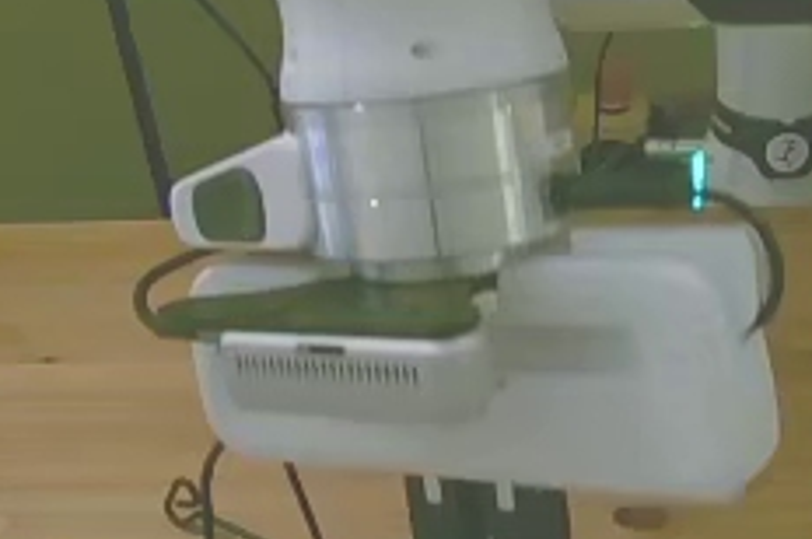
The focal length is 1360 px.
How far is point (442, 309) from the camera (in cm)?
41.5
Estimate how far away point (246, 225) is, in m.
0.418
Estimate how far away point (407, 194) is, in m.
0.378
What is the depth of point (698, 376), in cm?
37.7
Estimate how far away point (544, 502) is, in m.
0.430
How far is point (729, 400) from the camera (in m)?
0.377
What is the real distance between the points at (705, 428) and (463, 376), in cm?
8.0
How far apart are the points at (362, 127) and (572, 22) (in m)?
0.109
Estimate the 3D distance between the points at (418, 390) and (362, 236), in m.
0.062
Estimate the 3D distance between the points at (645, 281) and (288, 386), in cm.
14.1
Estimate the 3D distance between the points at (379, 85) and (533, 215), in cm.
5.7
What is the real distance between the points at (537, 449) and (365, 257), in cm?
7.8
